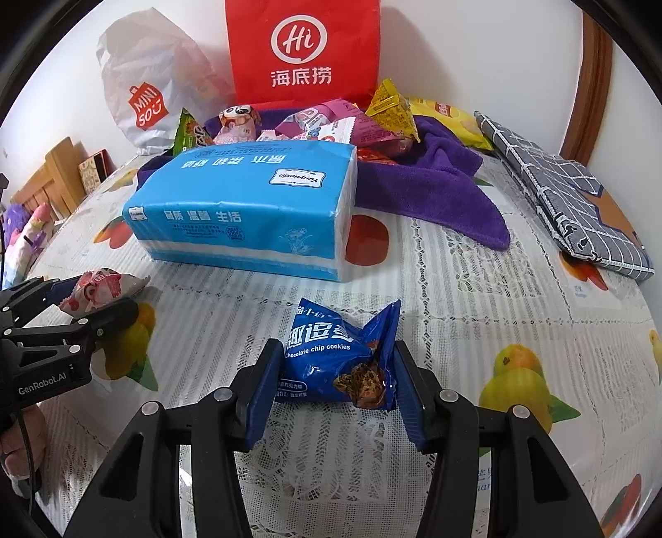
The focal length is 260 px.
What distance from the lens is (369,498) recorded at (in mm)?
75

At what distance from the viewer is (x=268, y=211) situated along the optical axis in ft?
0.374

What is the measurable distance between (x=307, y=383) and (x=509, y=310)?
132 mm

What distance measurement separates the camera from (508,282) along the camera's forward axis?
0.497 ft

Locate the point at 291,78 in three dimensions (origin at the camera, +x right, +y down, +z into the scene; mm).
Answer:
(-67, -300, 284)

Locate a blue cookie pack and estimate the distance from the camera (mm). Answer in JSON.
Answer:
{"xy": [340, 356], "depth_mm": 99}

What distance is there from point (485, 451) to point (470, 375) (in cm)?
4.2

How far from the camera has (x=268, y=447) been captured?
9.0 cm

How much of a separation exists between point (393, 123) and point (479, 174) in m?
0.120

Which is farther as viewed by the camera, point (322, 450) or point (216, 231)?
point (216, 231)

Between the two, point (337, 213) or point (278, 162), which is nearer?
point (337, 213)

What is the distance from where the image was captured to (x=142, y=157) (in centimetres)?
35.5

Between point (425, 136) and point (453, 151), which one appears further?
point (425, 136)

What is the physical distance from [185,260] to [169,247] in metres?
0.016

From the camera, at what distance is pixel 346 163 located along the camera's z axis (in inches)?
5.32

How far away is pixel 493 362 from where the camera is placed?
116 millimetres

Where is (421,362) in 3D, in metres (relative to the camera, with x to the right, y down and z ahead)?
(0.043, 0.041, 0.120)

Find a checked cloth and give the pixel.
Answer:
(571, 199)

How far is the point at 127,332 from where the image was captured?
0.408ft
